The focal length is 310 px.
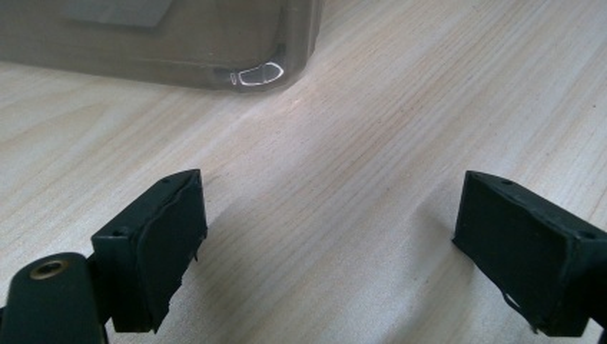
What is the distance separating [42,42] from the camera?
142mm

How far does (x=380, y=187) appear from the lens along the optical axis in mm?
110

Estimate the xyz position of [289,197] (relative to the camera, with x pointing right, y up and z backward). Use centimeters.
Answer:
(-0.5, -0.9, -10.9)

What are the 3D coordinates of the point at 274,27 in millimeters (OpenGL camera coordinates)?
(-14, 69, -148)

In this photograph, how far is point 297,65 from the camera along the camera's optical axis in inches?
5.40

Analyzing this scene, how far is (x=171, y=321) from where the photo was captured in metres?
0.091

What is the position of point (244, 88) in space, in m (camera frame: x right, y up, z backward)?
(-0.025, 0.035, -0.131)

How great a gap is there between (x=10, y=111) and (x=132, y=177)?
6.4 centimetres

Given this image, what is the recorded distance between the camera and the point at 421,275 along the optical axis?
0.096 m

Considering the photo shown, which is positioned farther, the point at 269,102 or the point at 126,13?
the point at 126,13

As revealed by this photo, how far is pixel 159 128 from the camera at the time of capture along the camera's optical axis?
12.2 centimetres

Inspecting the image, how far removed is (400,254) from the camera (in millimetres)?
99

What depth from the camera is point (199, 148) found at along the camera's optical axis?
0.118m

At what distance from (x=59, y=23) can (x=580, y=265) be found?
0.210m

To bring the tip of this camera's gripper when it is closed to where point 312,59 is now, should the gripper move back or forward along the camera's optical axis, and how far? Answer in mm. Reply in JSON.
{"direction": "forward", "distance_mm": 25}

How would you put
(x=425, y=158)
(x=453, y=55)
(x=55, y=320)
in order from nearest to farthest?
(x=55, y=320), (x=425, y=158), (x=453, y=55)

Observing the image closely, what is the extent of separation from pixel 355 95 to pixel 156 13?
10.8cm

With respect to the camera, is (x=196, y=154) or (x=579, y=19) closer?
(x=196, y=154)

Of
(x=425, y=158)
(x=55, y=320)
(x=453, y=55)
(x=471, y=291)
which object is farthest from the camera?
(x=453, y=55)

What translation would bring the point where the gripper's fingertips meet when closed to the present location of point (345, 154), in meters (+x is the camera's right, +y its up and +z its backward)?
(0.006, 0.014, -0.003)

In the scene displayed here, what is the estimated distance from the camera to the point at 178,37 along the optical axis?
14.5cm

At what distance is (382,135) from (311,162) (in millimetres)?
30

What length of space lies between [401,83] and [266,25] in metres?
0.070

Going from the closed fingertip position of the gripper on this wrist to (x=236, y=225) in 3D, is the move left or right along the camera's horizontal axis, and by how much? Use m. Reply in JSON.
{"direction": "left", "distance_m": 0.032}

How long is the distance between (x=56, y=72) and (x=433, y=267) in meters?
0.171

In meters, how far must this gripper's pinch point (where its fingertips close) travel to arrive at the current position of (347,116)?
0.032
